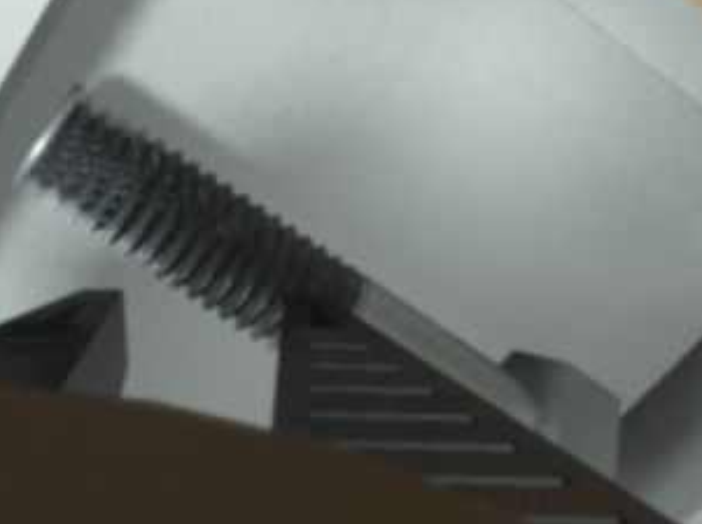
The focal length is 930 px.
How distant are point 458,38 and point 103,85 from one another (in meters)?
0.05

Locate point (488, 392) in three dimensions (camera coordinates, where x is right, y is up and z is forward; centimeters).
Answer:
(1.9, -1.8, 12.8)

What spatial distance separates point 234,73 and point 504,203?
4.3cm

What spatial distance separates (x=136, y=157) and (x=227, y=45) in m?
0.02

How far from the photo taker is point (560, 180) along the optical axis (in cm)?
13.4

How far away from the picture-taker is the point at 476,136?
0.426ft

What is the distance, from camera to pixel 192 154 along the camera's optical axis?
128mm

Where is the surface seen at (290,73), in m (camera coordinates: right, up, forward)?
(-0.008, 0.025, 0.124)

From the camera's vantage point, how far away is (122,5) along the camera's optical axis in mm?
119

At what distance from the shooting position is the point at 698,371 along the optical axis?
14.4cm

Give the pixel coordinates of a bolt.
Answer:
(281, 262)

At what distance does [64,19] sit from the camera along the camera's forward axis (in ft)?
0.39

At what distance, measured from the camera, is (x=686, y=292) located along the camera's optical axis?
0.469 feet

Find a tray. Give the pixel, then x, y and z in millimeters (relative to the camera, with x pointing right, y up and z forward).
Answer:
[385,136], at (5, 17, 129)

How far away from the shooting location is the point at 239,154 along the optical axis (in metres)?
0.13
